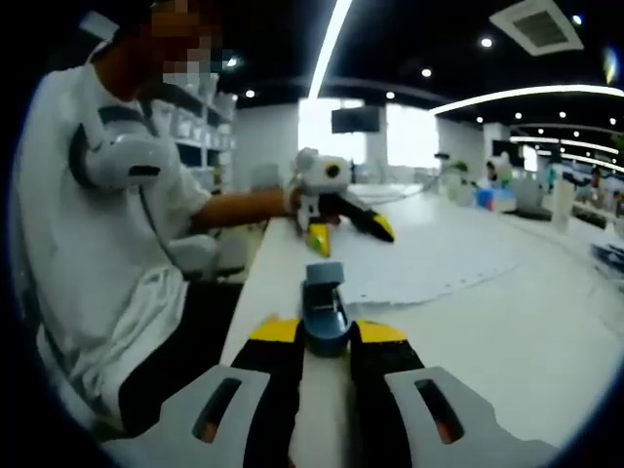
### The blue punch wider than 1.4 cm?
Yes

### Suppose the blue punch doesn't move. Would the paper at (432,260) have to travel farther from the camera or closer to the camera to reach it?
Closer

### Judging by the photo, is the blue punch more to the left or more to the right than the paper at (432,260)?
Left

